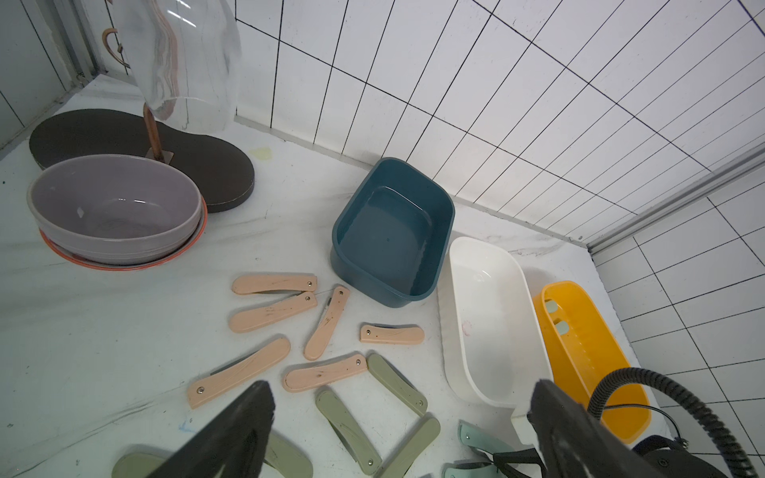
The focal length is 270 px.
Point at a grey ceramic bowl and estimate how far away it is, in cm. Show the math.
Position in the image: (115, 206)
Opposite edges: (114, 154), (114, 264)
Apparent size = 264 - 154 = 110 px
Physical size: about 10.9 cm
Depth = focal length * physical size / apparent size = 270 * 10.9 / 110 = 26.8 cm
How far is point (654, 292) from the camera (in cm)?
68.7
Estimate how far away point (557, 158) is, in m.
0.58
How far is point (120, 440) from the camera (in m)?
0.23
